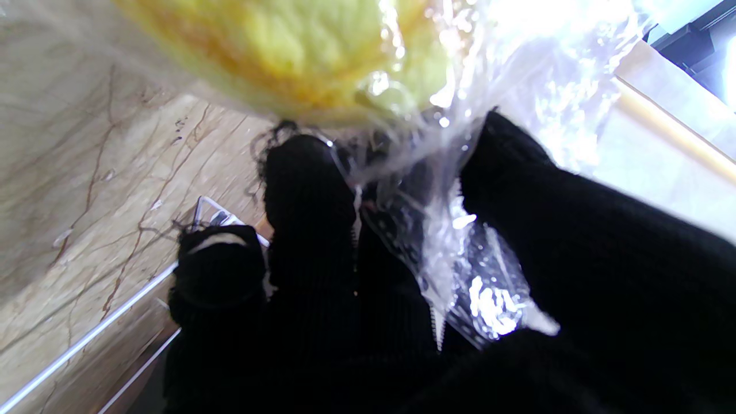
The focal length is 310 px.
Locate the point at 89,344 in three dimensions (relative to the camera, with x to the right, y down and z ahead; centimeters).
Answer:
(-22.3, 11.0, 24.8)

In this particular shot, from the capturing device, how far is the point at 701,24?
341.3 cm

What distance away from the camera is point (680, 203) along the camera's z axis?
741 millimetres

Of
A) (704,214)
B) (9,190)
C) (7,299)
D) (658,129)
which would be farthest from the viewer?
(658,129)

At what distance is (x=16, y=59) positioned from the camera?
0.09m

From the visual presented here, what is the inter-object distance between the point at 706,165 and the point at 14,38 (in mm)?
1305

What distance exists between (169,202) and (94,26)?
5.33 inches

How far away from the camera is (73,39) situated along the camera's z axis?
97mm

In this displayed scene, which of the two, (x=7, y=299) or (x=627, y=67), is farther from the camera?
(x=627, y=67)

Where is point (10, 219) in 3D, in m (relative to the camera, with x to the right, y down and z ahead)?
(-0.137, 0.005, 0.118)

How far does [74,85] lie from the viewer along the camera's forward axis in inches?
4.21

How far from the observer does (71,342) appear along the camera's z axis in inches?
8.72

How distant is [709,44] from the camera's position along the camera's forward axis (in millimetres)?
3172

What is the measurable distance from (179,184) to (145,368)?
1.042 feet

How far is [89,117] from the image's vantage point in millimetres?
120

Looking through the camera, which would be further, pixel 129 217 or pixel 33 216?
pixel 129 217

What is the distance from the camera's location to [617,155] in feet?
2.53

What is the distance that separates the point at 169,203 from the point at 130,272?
0.07 meters

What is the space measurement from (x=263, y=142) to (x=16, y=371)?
0.736 ft

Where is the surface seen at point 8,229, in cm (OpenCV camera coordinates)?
(-14.0, 0.9, 12.0)

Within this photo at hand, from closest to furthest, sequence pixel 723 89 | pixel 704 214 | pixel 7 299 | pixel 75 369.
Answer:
pixel 7 299
pixel 75 369
pixel 704 214
pixel 723 89

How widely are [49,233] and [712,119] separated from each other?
4.716ft

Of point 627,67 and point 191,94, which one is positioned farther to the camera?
point 627,67
